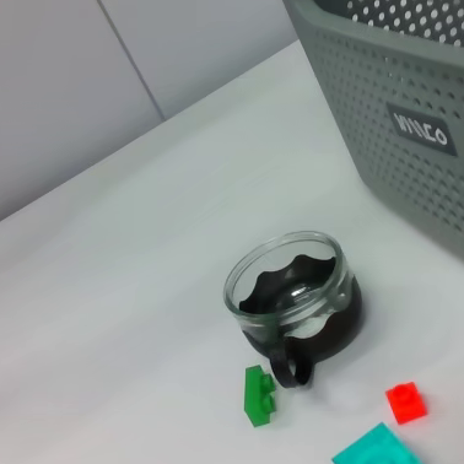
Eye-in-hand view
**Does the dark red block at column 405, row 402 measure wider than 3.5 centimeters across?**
no

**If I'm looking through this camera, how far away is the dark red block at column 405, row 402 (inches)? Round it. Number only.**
15

